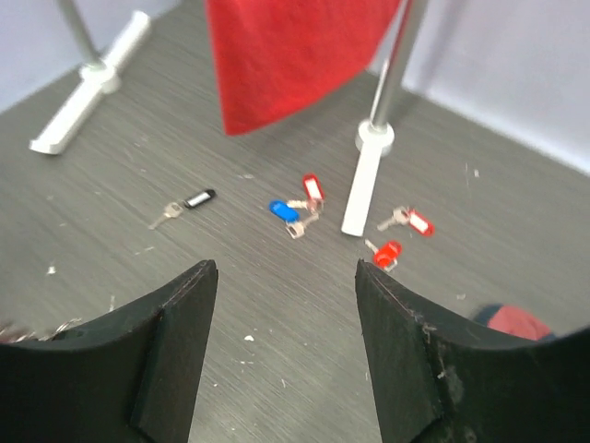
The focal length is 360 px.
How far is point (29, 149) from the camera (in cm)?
57.3
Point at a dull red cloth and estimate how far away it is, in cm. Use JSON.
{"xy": [511, 320], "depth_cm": 42.0}
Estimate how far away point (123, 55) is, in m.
0.663
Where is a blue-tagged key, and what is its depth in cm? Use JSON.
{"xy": [288, 214], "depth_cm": 51.1}
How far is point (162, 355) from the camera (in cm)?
8.8
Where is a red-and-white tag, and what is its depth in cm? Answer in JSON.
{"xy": [312, 186], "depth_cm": 53.1}
